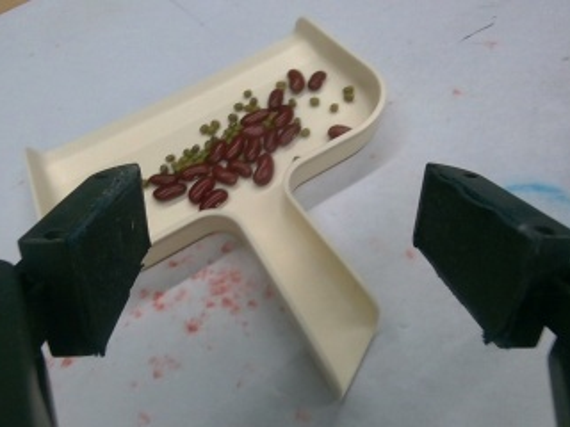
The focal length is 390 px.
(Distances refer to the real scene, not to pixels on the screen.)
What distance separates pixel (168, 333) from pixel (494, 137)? ~17.2 centimeters
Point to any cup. I'd need a view that shows the cup, and this one doesn't.
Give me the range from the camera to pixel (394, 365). ~13.9 centimeters
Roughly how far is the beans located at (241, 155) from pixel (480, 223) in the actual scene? ~13.1 centimeters
